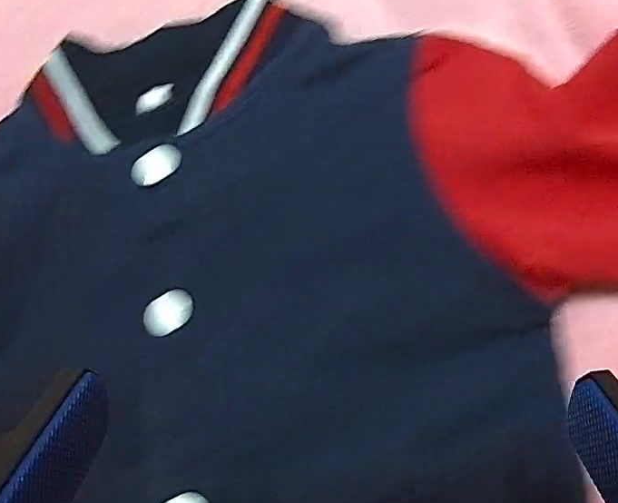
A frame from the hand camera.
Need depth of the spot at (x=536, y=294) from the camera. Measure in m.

0.193

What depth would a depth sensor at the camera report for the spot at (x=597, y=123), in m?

0.196

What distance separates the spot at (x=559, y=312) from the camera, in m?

0.191

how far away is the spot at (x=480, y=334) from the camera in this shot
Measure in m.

0.194

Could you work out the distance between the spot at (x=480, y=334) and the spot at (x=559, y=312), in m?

0.031

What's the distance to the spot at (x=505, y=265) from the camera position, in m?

0.196

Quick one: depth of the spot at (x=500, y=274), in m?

0.196

